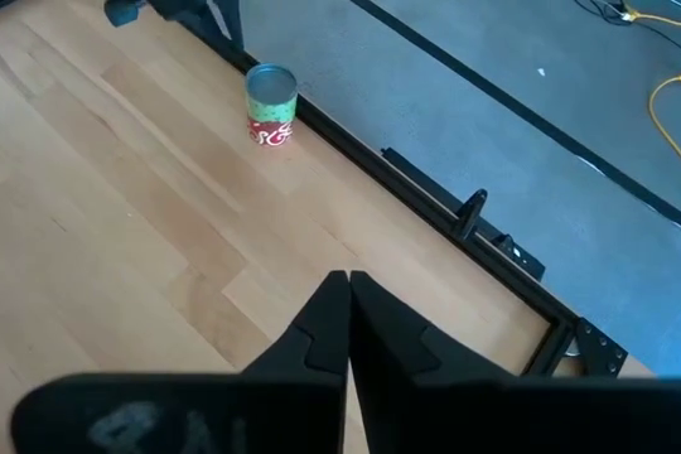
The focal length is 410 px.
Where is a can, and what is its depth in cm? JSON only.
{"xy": [270, 80], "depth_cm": 49.1}
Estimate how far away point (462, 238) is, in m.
0.50
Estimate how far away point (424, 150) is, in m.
1.59
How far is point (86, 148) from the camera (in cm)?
51.8
